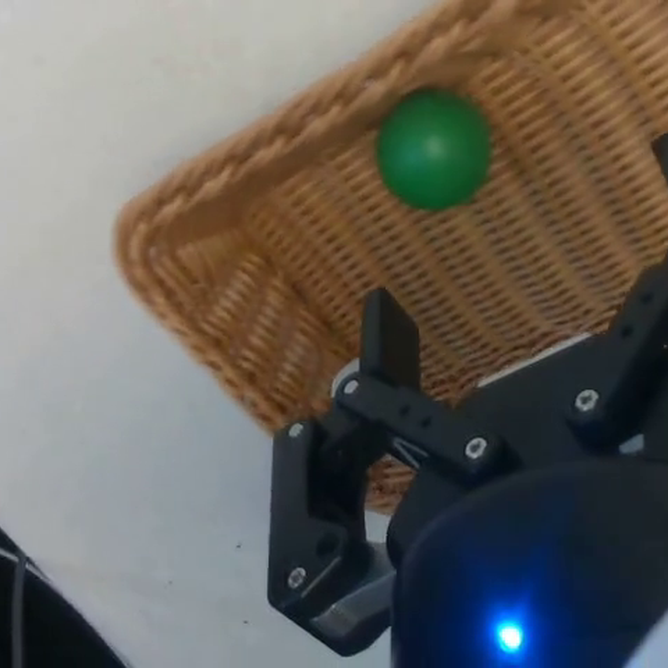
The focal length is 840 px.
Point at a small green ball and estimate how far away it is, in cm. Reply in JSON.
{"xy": [433, 146], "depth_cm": 29.7}
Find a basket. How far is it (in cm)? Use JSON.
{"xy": [256, 249], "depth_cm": 38.2}
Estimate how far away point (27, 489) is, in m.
0.538
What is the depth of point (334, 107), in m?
0.287
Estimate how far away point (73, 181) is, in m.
0.388
